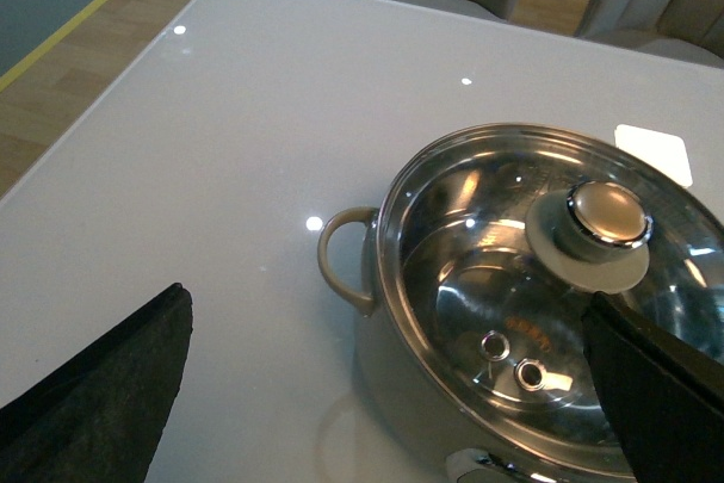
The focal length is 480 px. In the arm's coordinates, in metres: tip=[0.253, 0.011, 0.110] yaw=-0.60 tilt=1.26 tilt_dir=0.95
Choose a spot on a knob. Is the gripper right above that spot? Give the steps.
Knob: pixel (608, 212)
Going straight down, the gripper lands: below the image
Offset right in the image: about 0.141 m
Offset up in the image: about 0.113 m
Image right, in the arm's axes = (cos(yaw), sin(yaw)) = (cos(-0.60), sin(-0.60)) = (0.825, -0.565)
Image up, in the arm's axes = (-sin(yaw), cos(yaw)) = (0.565, 0.825)
Move = offset right * image right + offset up * image up = 0.141 * (0.825, -0.565) + 0.113 * (0.565, 0.825) = (0.180, 0.014) m
Target = tip + move = (0.253, 0.011) + (0.180, 0.014) = (0.433, 0.025) m
Length of the move = sqrt(0.180^2 + 0.014^2) = 0.181 m
Lined up (within 0.02 m)? 0.181 >= 0.02, so no
